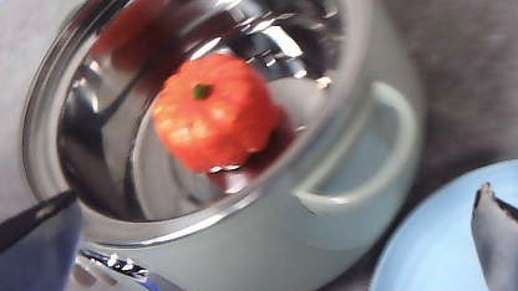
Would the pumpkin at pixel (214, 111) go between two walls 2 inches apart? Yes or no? No.
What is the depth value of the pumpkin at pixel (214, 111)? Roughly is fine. 13 inches.
